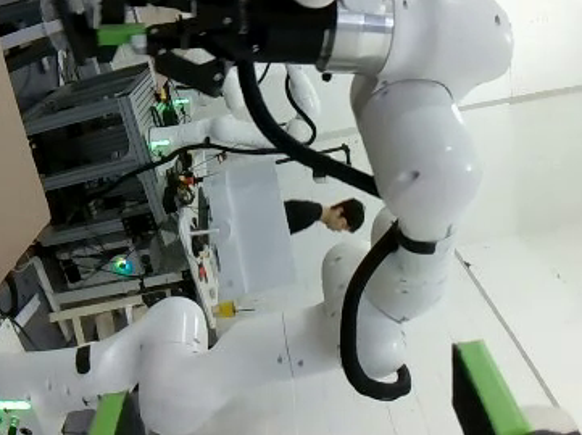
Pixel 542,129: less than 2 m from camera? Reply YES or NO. NO.
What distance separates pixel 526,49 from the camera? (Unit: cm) 354.3 cm.
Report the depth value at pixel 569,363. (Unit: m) 2.850 m.
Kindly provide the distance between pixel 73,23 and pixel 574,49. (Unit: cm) 387.1 cm.
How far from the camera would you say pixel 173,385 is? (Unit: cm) 82.9 cm.
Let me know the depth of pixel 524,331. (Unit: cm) 319.8 cm.
